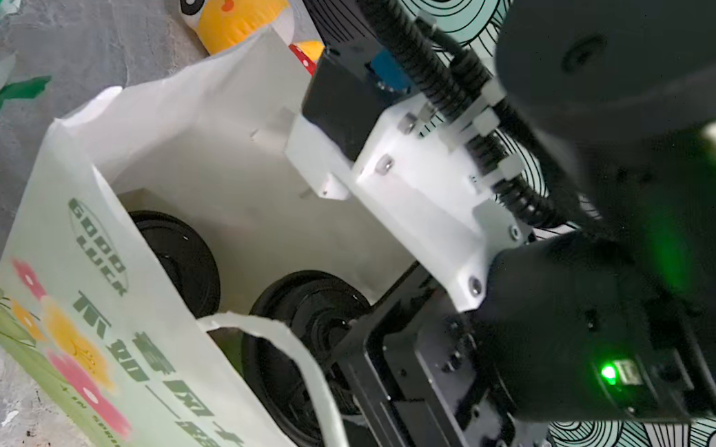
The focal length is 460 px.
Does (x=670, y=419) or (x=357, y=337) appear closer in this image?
(x=670, y=419)

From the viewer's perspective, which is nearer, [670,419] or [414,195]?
[670,419]

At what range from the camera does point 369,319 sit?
0.519ft

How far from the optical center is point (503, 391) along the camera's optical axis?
0.484 ft

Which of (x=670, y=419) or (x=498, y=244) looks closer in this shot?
(x=670, y=419)

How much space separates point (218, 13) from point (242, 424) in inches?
17.75

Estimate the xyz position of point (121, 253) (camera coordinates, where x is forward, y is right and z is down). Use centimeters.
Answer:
(15.0, -7.8, 0.9)

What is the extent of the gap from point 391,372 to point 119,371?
13.7 centimetres

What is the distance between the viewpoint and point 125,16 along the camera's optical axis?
1.593 feet

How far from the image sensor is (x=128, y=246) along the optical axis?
146 millimetres

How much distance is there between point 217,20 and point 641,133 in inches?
20.39

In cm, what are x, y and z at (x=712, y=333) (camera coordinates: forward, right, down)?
(10.7, 8.0, 2.3)

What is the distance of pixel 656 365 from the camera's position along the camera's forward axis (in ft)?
0.38

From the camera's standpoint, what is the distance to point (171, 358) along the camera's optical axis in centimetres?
16.9

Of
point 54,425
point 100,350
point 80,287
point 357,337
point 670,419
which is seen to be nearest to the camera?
point 670,419

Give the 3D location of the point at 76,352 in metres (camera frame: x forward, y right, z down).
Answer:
(0.229, -0.143, 0.061)

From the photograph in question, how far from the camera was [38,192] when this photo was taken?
0.538 feet

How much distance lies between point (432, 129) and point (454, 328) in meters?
0.06

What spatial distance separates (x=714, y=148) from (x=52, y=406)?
39.6 centimetres

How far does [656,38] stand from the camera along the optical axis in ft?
0.20

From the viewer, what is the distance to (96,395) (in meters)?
0.25

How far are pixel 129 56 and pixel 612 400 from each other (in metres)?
0.50

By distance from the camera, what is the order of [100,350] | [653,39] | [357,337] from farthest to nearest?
1. [100,350]
2. [357,337]
3. [653,39]
